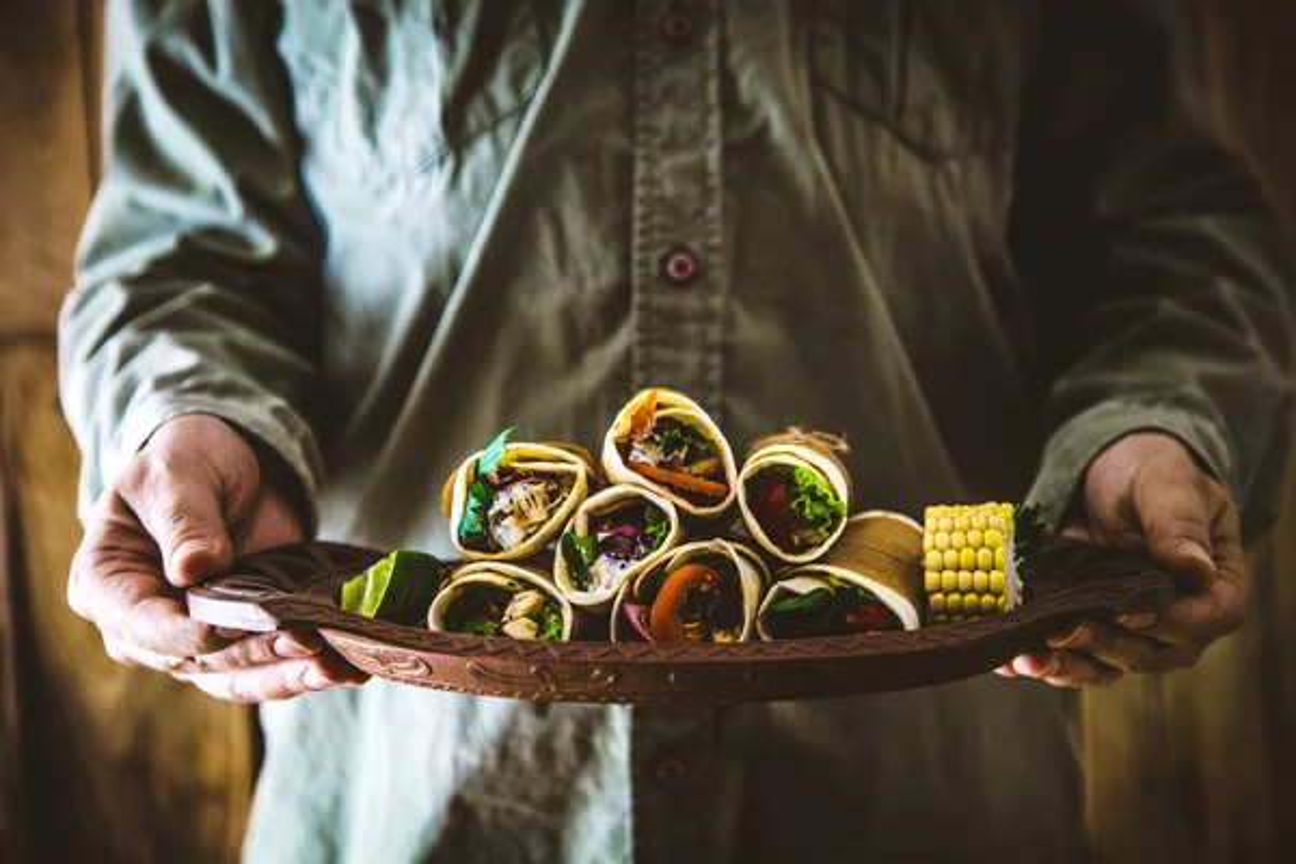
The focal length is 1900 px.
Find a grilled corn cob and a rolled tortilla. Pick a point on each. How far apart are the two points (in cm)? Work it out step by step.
Grilled corn cob: pixel (968, 562), depth ≈ 85.8 cm
Rolled tortilla: pixel (862, 567), depth ≈ 85.1 cm
Gap in the image plane ≈ 4.8 cm
Depth gap = 85.8 - 85.1 = 0.7 cm
Straight-line distance = sqrt(gap in the image plane^2 + depth gap^2) = sqrt(4.8^2 + 0.7^2) = 4.9 cm
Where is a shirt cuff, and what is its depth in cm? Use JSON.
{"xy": [243, 420], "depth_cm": 94.6}
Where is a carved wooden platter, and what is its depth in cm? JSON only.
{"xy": [664, 664], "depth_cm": 72.5}
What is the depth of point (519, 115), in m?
1.018
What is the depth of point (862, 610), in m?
0.823
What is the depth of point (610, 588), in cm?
84.0
